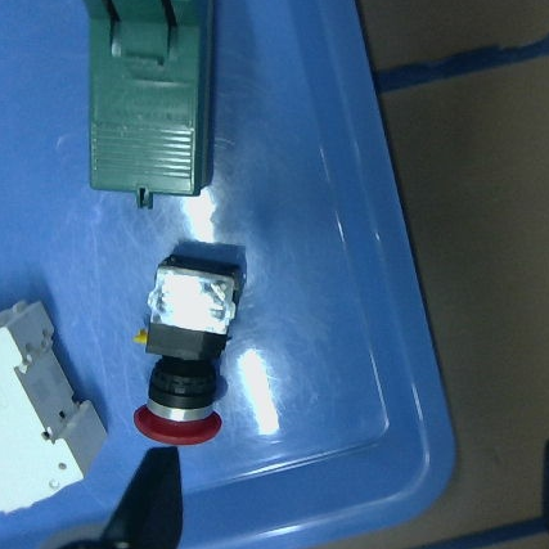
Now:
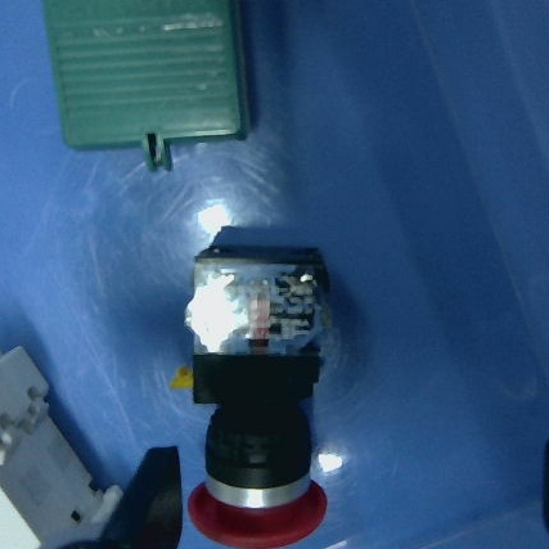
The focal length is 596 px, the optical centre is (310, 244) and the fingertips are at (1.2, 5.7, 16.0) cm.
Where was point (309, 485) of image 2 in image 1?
[211, 412]
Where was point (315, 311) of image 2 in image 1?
[227, 308]
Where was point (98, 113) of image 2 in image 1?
[112, 171]
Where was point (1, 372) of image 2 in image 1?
[29, 316]
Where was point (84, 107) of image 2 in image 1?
[104, 166]
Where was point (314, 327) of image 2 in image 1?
[225, 317]
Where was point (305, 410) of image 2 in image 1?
[214, 365]
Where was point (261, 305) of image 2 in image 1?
[196, 300]
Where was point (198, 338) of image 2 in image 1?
[154, 313]
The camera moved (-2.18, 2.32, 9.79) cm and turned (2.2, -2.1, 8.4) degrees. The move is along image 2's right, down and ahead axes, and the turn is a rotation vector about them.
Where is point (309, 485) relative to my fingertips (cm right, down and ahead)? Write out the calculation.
Same point in image 1: (211, 412)
Lens distortion: small
Corrected for the turn = (211, 412) rotated by (-2.2, 2.1, -8.4) degrees = (260, 447)
Shift in x = 260 - 309 = -49 px
Pixels from centre = 260 - 310 = -50 px
Depth = (focal length · move right - pixels from centre · move ahead) / shift = (596 · (-2.18) - (-50) · 9.79) / (-49) = (-1299.28 - (-489.5)) / (-49) = -809.78 / (-49) = 16.5 cm
Right of the camera = (x - centre x) · depth / focal length = (309 - 310) · 16.5 / 596 = 0.0 cm
Down from the camera = (y - centre y) · depth / focal length = (485 - 244) · 16.5 / 596 = 6.7 cm
Offset = (right, down, depth) - fingertips = (0.0, 6.7, 16.5) - (1.2, 5.7, 16.0) = (-1.2, 1.0, 0.5) cm
Between the fingers? maybe
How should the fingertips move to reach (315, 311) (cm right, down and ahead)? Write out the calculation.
Same point in image 1: (227, 308)
Lens distortion: small
Corrected for the turn = (227, 308) rotated by (-2.2, 2.1, -8.4) degrees = (261, 341)
Shift in x = 261 - 315 = -54 px
Pixels from centre = 261 - 310 = -49 px
Depth = (focal length · move right - pixels from centre · move ahead) / shift = (596 · (-2.18) - (-49) · 9.79) / (-54) = (-1299.28 - (-479.71)) / (-54) = -819.57 / (-54) = 15.2 cm
Right of the camera = (x - centre x) · depth / focal length = (315 - 310) · 15.2 / 596 = 0.1 cm
Down from the camera = (y - centre y) · depth / focal length = (311 - 244) · 15.2 / 596 = 1.7 cm
Offset = (right, down, depth) - fingertips = (0.1, 1.7, 15.2) - (1.2, 5.7, 16.0) = (-1.1, -4.0, -0.8) cm
Between the fingers? no
